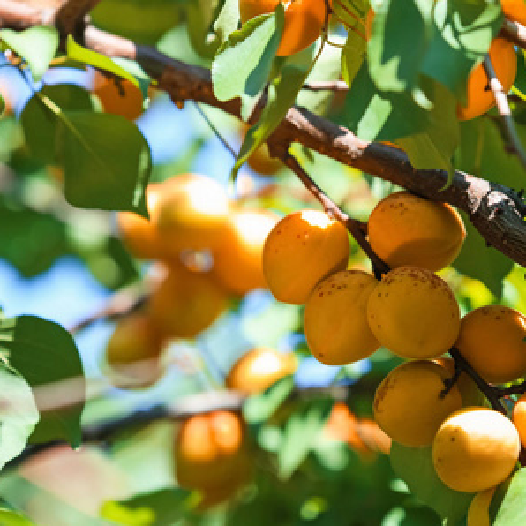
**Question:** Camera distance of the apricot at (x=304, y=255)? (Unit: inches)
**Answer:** about 24.3 inches

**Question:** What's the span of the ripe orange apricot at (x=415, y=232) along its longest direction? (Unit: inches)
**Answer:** about 1.6 inches

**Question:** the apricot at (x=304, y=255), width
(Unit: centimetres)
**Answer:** about 4.1 centimetres

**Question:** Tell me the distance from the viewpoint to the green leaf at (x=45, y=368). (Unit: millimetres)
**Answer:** about 651 millimetres

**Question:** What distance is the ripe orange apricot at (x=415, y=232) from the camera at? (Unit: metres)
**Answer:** about 0.604 metres

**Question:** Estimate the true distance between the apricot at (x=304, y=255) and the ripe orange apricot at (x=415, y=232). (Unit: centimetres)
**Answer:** about 5.0 centimetres

